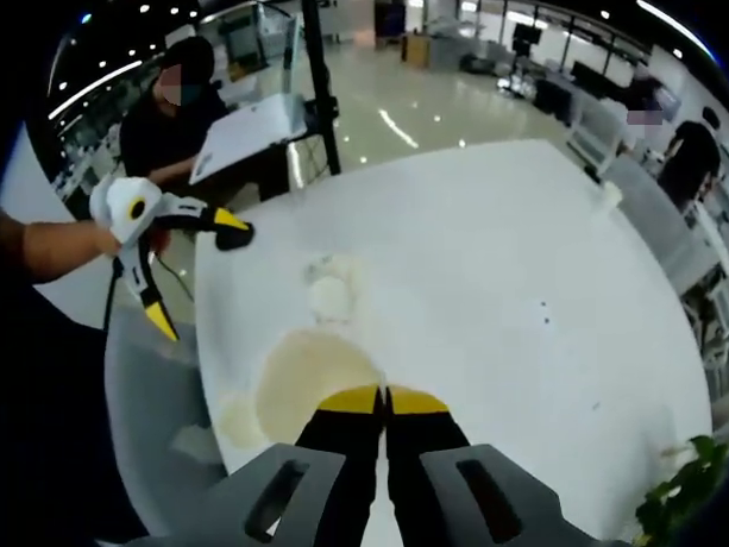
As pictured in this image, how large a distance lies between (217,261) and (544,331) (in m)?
0.639

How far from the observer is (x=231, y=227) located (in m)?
0.305

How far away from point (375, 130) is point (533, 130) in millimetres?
2179

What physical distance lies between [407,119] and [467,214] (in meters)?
2.582

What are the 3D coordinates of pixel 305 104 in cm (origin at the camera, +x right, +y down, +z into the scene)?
(-15.2, -41.4, 50.5)

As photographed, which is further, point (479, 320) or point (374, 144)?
point (374, 144)

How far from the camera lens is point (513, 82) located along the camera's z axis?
3.221 metres

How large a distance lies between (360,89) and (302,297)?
154.26 inches

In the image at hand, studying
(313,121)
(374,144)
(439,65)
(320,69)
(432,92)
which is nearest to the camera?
(320,69)

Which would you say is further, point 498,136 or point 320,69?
point 498,136

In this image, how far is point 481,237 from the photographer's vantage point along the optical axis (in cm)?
45.2

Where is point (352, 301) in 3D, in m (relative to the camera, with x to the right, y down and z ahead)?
(-0.019, 0.044, 0.400)

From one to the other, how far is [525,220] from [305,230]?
0.475 m

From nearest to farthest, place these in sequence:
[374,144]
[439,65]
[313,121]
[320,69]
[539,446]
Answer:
[539,446] < [320,69] < [313,121] < [374,144] < [439,65]

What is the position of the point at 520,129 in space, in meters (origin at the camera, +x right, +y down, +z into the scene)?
(1.977, -1.889, 2.406)

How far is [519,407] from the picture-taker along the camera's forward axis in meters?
0.287

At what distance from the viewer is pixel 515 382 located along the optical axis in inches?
12.11

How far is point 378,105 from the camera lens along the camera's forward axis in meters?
2.727

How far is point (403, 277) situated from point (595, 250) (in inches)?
19.45

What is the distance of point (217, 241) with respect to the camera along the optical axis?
0.481 m

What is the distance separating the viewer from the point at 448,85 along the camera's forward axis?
320.9 centimetres

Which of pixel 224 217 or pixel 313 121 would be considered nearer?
pixel 224 217

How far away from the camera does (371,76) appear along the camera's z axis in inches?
136.78
